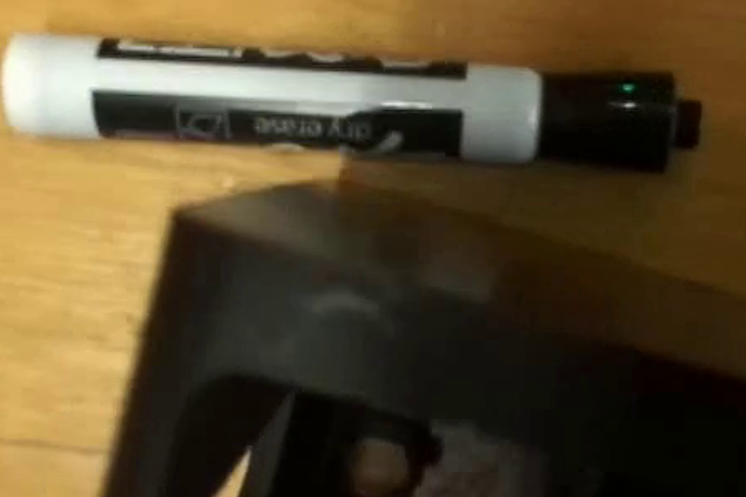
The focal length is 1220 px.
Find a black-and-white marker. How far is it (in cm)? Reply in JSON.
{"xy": [87, 87], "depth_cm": 21.1}
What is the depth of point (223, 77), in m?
0.210
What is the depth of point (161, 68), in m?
0.211
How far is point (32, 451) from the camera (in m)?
0.235
